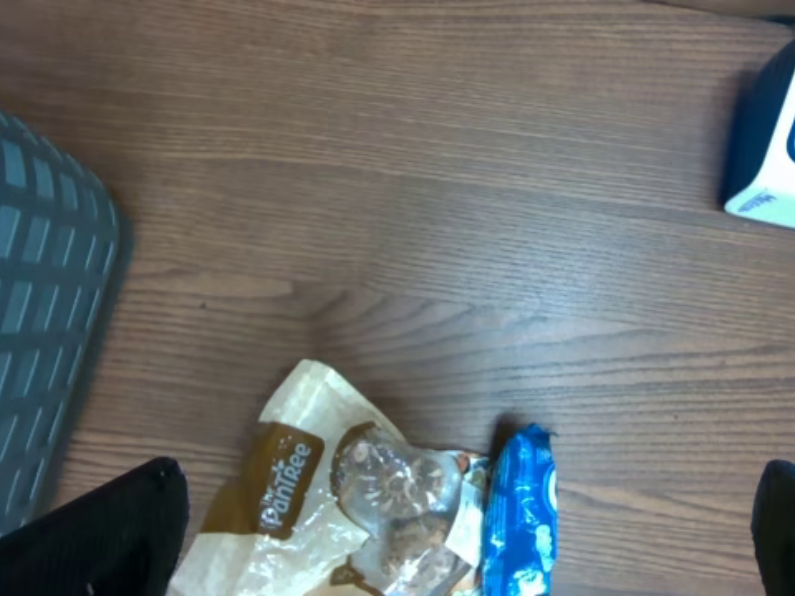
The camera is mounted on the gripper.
With respect to the gripper, is the blue Oreo pack located on the left or on the right?
Right.
Where does the packet seen at (345, 519) sit, left or right, with respect to the gripper?
Left.
how far ahead along the gripper direction is the packet seen at (345, 519)
(Unit: centimeters) Roughly is fine.
18 cm.
Would the gripper still be short of the grey plastic basket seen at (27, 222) after advancing 30 cm in the direction it points? Return a boolean.
False
